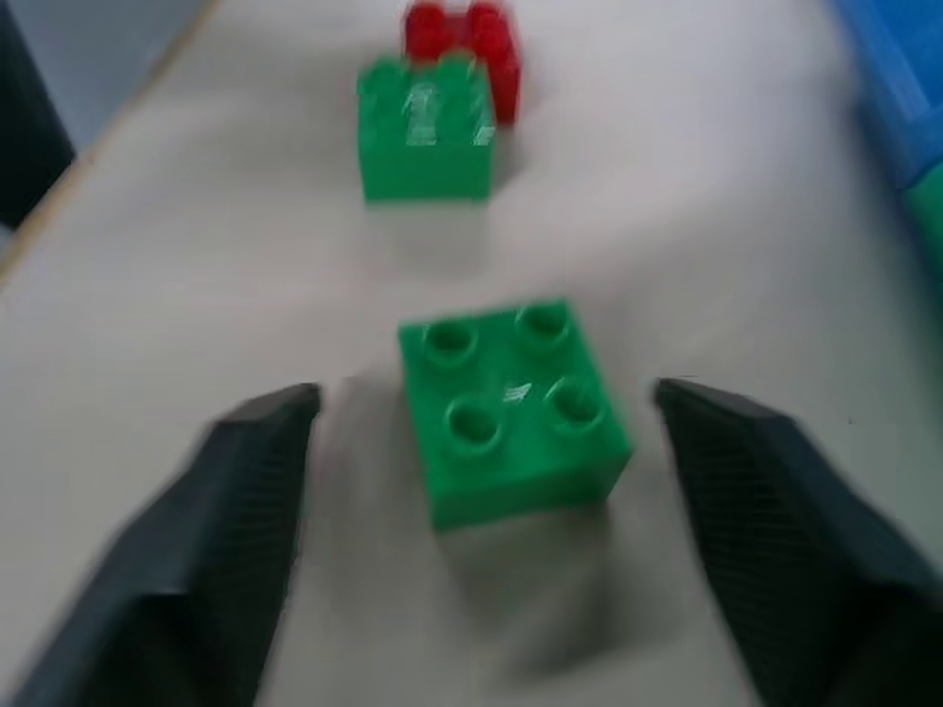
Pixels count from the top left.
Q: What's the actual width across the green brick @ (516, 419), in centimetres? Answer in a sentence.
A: The width of the green brick @ (516, 419) is 3.1 cm.
